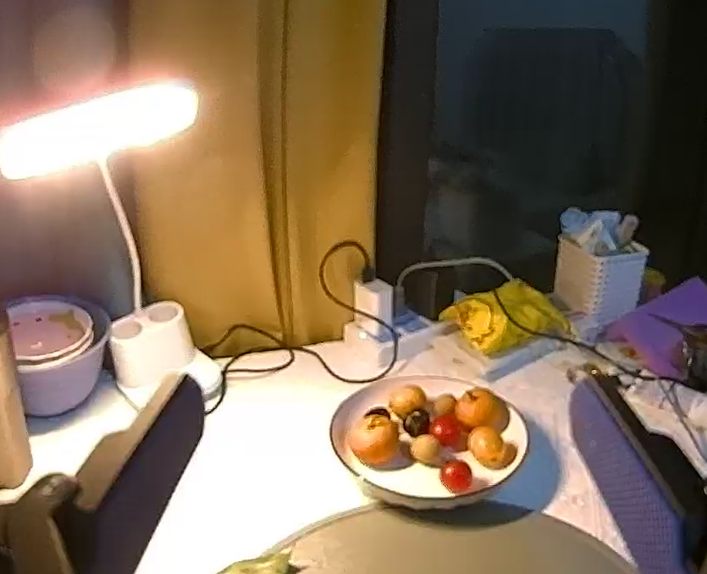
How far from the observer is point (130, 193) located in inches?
19.60

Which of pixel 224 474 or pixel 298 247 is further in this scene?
pixel 298 247

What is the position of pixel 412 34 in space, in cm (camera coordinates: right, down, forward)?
(7.1, -30.9, 58.2)

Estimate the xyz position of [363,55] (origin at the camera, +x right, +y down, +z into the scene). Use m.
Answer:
(0.008, -0.223, 0.468)

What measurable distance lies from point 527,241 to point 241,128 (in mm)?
559

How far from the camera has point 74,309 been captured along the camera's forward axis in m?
0.508

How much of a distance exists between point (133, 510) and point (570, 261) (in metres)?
0.661

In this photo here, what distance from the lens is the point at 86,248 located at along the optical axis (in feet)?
1.584

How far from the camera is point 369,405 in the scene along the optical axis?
50.1 centimetres

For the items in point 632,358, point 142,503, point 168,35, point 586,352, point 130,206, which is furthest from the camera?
point 586,352

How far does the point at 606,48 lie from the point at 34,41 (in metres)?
0.872

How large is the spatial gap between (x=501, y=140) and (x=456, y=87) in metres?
0.125

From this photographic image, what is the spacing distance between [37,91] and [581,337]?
0.679m

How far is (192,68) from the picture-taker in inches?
16.79

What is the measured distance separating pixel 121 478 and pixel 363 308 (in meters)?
0.535

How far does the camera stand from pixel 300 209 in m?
0.558

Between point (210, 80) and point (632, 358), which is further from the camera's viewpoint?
point (632, 358)

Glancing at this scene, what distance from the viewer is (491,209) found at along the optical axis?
78.0cm

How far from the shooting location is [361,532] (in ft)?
1.216

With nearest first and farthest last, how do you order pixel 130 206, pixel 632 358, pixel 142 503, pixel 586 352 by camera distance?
pixel 142 503 < pixel 130 206 < pixel 632 358 < pixel 586 352

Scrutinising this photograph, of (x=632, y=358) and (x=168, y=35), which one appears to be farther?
(x=632, y=358)

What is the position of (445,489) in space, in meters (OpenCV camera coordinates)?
(0.075, 0.171, 0.408)

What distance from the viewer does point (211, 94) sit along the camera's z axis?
0.443m
